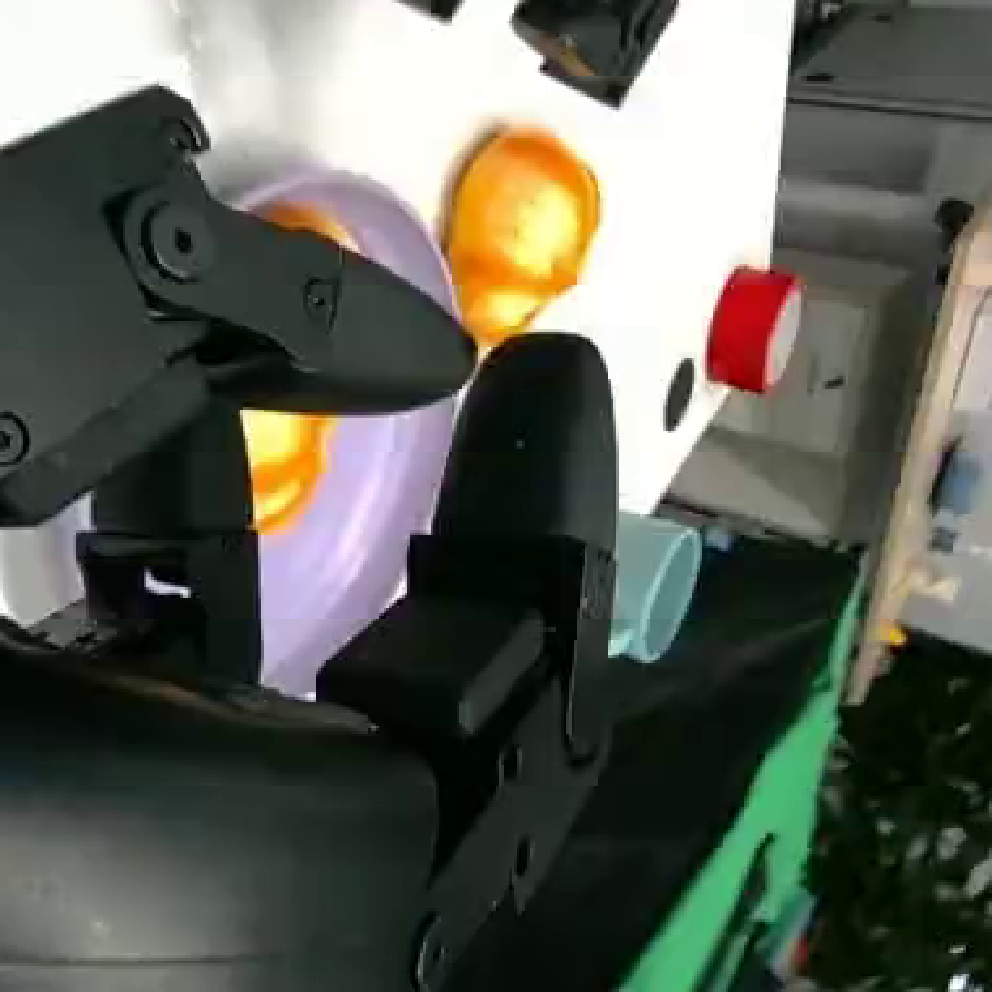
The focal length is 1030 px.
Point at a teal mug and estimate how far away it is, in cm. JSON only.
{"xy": [648, 593], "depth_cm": 51.8}
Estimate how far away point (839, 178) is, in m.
2.20
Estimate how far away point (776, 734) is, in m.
1.04
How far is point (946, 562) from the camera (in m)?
2.39
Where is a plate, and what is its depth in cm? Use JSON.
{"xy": [358, 468], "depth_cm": 41.2}
